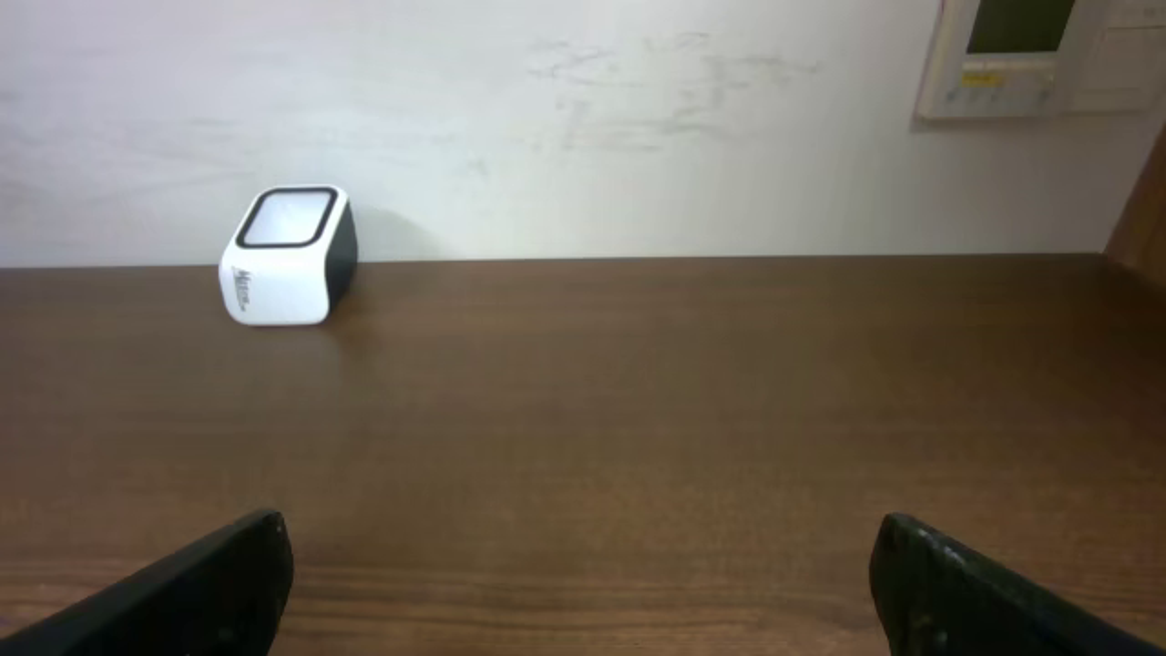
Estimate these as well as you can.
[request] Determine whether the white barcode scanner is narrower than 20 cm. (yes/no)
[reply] yes
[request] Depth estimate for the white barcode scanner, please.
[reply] roughly 49.1 cm
